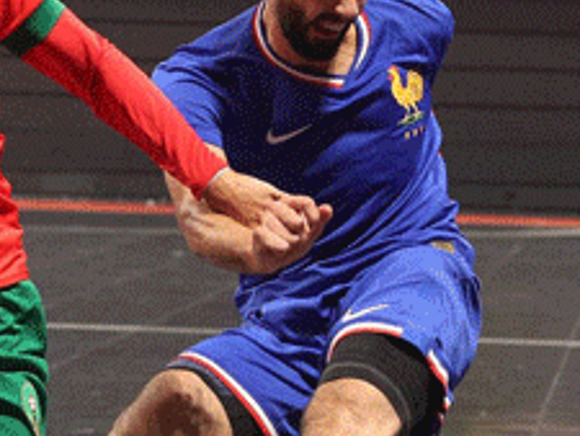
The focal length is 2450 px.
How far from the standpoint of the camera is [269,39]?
16.7ft

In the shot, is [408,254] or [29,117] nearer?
[408,254]

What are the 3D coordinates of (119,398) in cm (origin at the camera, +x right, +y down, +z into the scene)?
(-74, 78, 1058)

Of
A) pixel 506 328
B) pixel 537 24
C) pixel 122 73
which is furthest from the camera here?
pixel 537 24

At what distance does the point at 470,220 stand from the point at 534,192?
7.03 ft

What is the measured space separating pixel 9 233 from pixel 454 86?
2147 cm

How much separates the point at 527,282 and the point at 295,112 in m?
12.1

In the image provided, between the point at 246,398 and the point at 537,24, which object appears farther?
the point at 537,24

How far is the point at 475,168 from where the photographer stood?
25.9m

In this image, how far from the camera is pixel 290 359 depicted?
16.6 ft

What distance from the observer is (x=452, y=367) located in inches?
195

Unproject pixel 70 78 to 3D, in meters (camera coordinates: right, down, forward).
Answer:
(-0.41, -0.26, 4.57)

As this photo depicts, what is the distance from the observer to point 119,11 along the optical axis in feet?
84.5

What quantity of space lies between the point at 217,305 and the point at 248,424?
9.84 metres

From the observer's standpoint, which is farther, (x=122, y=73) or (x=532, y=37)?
(x=532, y=37)

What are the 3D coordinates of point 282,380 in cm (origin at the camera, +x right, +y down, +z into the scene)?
(-2, 33, 503)

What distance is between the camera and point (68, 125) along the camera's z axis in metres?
26.0

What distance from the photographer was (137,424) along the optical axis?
4.91m

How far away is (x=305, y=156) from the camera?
5091 millimetres

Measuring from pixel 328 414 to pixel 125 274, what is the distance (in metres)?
12.0

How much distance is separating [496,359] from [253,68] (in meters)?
7.55

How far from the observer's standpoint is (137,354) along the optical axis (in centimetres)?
1211

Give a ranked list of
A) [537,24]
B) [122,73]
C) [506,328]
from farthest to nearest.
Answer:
[537,24]
[506,328]
[122,73]
